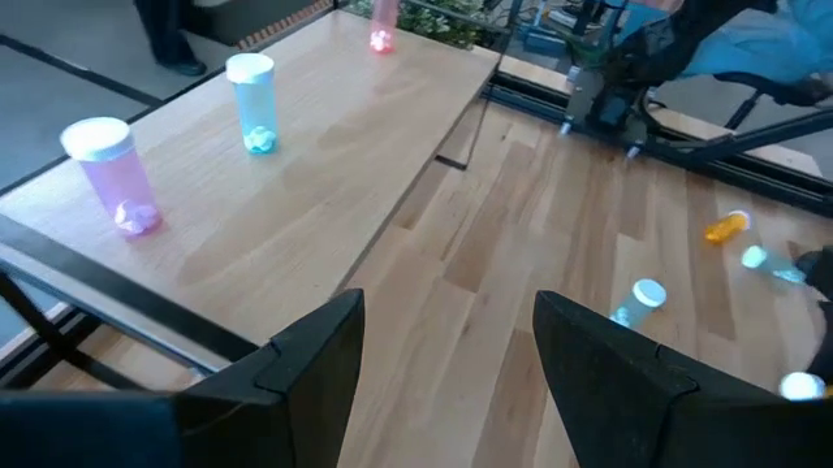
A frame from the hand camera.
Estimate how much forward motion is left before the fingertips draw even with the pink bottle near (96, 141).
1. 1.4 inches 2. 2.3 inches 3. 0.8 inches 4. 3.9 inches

4

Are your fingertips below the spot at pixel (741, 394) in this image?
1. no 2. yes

1

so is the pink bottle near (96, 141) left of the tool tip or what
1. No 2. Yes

2

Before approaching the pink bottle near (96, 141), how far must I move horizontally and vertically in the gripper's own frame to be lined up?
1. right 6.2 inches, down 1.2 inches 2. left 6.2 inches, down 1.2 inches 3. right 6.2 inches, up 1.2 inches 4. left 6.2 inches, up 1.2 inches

4

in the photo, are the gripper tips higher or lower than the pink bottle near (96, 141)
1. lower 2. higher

1

